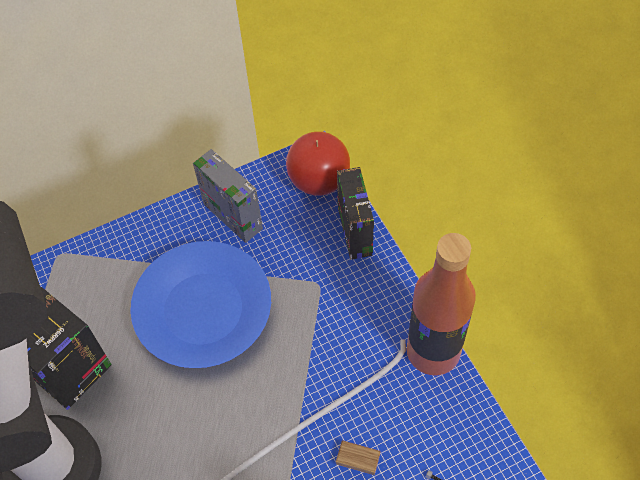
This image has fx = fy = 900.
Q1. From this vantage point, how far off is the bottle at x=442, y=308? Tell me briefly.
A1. That's 0.851 metres.

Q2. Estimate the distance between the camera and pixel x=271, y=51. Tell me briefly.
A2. Pixel x=271, y=51 sits about 2.021 metres away.

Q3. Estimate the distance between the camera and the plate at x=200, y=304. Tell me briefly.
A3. 1.028 metres or so.

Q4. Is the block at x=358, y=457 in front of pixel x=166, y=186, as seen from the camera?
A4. Yes

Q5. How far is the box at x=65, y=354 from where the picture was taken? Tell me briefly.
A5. I'd estimate 0.902 metres.

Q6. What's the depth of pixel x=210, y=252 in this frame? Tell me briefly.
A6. It's roughly 1.048 metres from the lens.

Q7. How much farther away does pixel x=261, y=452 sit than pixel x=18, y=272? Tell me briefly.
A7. Pixel x=261, y=452 sits 0.346 metres further back.

